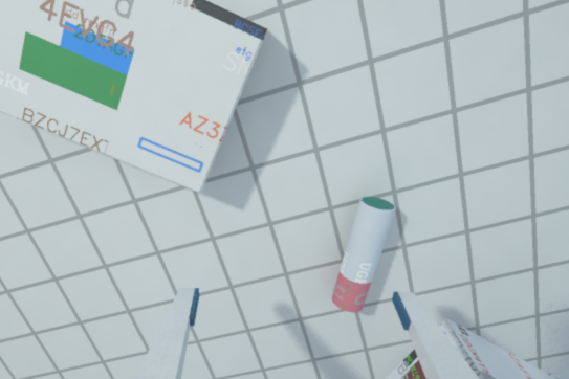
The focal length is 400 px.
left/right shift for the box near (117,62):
Left by 6 cm.
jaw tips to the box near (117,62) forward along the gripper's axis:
3 cm.
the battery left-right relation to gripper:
Right.
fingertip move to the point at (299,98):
Right by 0 cm, up by 5 cm, forward by 5 cm.
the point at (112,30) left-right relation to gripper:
Left.
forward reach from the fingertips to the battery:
3 cm.
